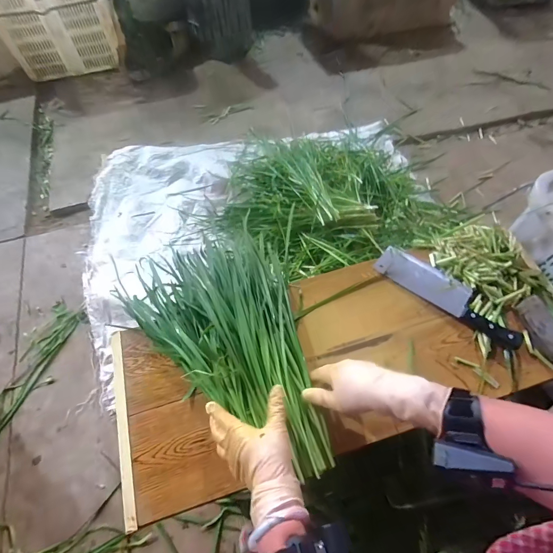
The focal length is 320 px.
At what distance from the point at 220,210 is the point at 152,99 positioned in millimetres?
736

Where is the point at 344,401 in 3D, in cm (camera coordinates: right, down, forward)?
(9.0, 16.5, 42.6)

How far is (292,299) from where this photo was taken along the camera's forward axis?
2.070 ft

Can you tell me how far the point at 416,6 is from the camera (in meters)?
1.61

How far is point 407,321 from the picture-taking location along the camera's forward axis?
1.939 feet

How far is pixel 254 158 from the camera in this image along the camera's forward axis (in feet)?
3.85

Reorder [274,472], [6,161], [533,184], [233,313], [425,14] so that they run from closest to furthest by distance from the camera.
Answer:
1. [274,472]
2. [233,313]
3. [533,184]
4. [6,161]
5. [425,14]

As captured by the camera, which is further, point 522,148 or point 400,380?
point 522,148

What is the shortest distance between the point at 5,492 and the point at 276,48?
194.9 centimetres

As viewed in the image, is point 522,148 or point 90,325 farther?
point 522,148

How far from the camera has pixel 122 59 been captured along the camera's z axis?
57.83 inches

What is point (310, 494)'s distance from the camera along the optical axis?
64.0 centimetres

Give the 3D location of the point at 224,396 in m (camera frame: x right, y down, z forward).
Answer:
(-0.080, 0.184, 0.498)

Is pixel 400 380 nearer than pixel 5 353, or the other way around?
pixel 400 380

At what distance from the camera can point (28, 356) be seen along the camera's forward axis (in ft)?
2.78

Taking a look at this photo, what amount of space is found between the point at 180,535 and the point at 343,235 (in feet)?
2.64

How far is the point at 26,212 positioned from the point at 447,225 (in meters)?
1.43

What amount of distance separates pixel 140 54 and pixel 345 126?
111.5 centimetres

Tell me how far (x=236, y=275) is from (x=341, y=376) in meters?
0.28

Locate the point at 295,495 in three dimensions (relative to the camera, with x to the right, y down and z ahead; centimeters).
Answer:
(2.2, 25.1, 37.1)

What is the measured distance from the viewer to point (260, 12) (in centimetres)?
219.2

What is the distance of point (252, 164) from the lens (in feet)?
3.79

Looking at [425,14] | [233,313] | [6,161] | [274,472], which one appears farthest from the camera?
[425,14]
